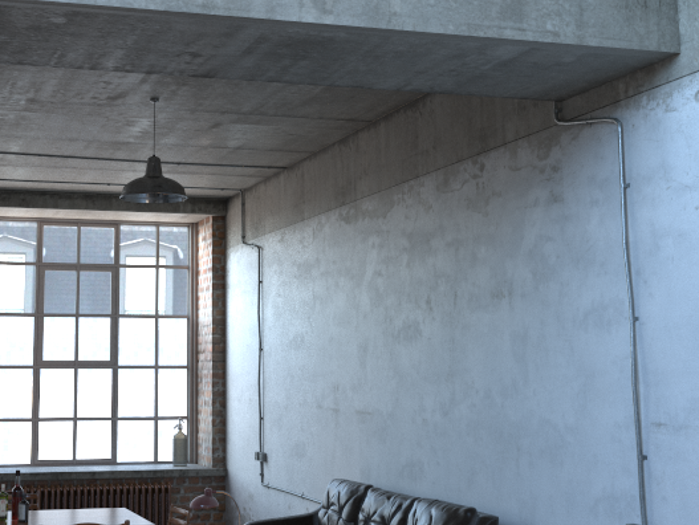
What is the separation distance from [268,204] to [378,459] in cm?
364

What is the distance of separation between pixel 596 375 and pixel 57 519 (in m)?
3.73

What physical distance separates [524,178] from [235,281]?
6.37m

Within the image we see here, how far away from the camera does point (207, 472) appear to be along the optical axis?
13.3 m

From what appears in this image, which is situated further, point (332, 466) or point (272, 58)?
point (332, 466)

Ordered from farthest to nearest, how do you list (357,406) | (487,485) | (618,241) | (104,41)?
(357,406) → (487,485) → (618,241) → (104,41)

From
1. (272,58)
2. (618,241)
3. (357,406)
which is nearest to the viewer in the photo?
(272,58)

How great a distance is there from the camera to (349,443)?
10.00 meters

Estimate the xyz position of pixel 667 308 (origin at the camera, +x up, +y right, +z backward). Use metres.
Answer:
(-0.22, 1.57, -6.10)

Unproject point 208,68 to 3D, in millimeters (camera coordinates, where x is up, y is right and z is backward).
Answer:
(1007, -726, -6018)

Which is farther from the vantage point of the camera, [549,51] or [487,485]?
[487,485]

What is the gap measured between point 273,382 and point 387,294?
9.71ft

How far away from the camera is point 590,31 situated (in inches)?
229

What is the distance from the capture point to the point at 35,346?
1352 centimetres

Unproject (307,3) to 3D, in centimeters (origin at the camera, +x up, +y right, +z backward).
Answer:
(117, -19, -528)

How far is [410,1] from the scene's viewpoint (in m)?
5.47

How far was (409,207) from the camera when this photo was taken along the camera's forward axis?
8.96m

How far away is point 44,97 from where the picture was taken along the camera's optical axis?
8.50m

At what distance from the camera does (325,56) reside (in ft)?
19.2

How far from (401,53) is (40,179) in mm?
7170

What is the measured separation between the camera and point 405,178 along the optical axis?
9.03 metres

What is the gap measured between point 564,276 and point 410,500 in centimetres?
212

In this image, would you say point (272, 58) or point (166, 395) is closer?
point (272, 58)
